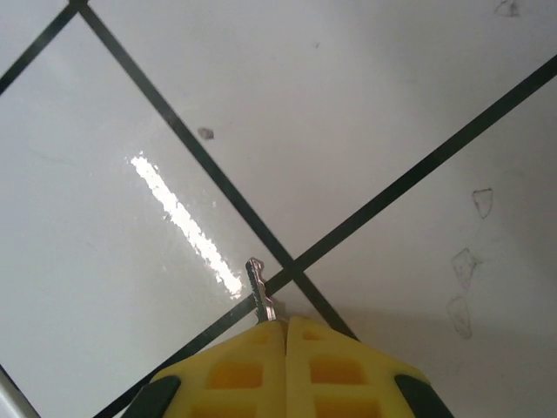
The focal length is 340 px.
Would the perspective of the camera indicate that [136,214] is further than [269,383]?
Yes

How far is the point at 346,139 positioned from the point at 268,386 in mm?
61

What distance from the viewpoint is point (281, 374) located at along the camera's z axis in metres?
0.064

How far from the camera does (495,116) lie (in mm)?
85

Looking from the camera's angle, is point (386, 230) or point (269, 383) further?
point (386, 230)

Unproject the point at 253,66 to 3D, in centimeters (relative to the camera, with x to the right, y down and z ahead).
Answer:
(-0.7, -3.9, 9.2)

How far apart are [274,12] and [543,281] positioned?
98 millimetres

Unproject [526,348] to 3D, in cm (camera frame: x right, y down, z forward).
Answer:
(6.4, 3.5, 8.8)

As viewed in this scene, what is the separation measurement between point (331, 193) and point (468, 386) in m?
0.063

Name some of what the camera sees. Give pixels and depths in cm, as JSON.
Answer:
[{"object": "key", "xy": [258, 286], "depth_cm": 9.7}]

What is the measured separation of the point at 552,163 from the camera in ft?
0.275

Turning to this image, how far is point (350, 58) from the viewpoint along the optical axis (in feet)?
0.291

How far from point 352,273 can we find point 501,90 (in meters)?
0.059

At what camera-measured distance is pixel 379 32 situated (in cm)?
8.7

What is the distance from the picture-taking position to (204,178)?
97mm

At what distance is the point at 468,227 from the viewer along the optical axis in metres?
0.088

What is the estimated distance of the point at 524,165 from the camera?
0.278ft
